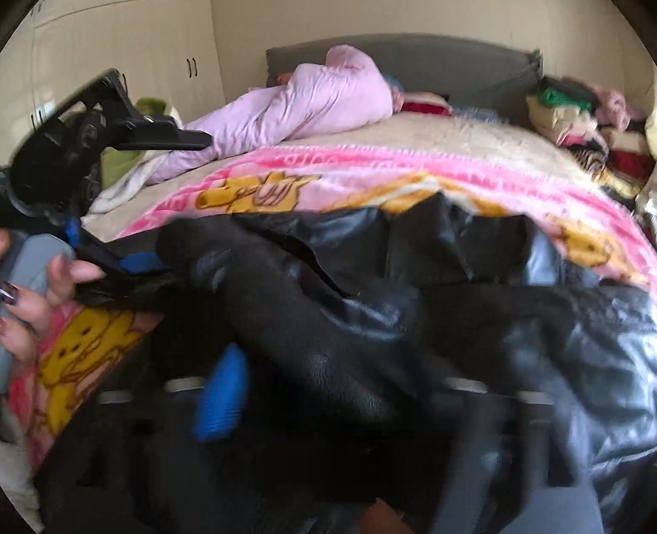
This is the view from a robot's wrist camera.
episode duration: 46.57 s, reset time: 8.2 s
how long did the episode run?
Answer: The episode ran for 46.57 s.
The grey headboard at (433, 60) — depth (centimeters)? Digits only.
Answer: 125.5
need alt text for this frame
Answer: A shiny black garment lies on a bed with a pink and yellow patterned blanket, with a gripper and a hand in front.
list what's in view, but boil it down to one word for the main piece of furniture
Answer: Bed
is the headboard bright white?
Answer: No, it's dark grey.
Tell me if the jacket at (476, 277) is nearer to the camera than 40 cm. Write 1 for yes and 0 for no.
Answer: 1
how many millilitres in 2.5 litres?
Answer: 2500 millilitres
